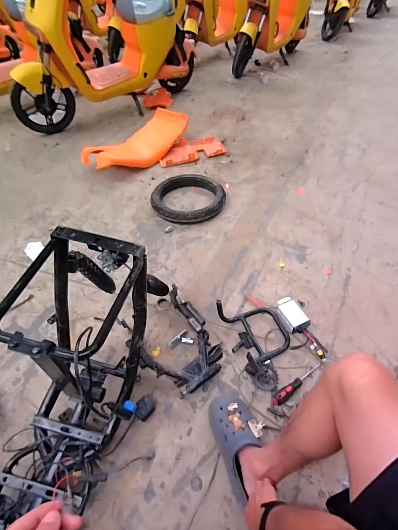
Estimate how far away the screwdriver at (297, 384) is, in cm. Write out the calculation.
Opposite edges: (273, 406), (320, 362)
Real span across the view ≈ 19.2 cm
Span in pixels = sqrt((320 - 273)^2 + (406 - 362)^2) = 64 px
Focal length ≈ 290 px
Depth = focal length * real span / span in pixels = 290 * 19.2 / 64 = 87.0 cm
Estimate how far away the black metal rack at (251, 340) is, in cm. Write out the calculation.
Opposite edges: (216, 300), (288, 347)
Real span across the view ≈ 28.1 cm
Span in pixels = sqrt((288 - 216)^2 + (347 - 300)^2) = 86 px
Depth = focal length * real span / span in pixels = 290 * 28.1 / 86 = 94.8 cm
